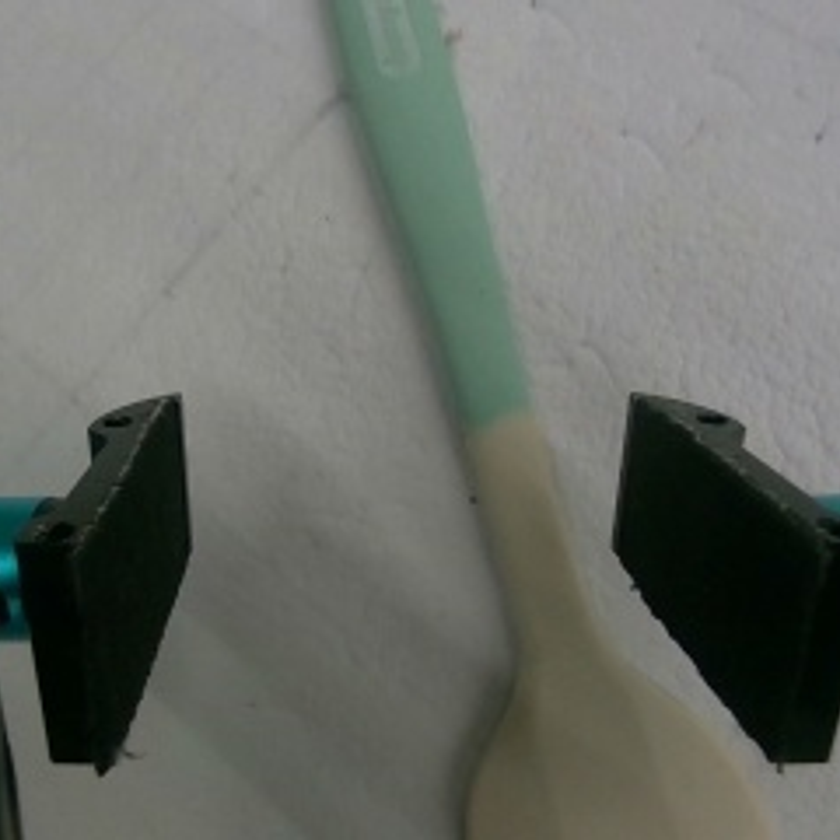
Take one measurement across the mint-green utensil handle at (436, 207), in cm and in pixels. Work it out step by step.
True size ≈ 1.4 cm
Edge pixels: (398, 217), (479, 196)
Apparent size = √((479 − 398)² + (217 − 196)²) = 84 px
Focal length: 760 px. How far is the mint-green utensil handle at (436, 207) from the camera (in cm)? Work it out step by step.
Depth = focal length × true size / apparent size = 760 × 1.4 / 84 = 12.7 cm
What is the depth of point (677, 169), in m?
0.130
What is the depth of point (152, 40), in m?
0.142
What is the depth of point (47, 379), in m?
0.130
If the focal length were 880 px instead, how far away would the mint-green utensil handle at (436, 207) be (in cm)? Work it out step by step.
Depth = focal length × true size / apparent size = 880 × 1.4 / 84 = 14.7 cm
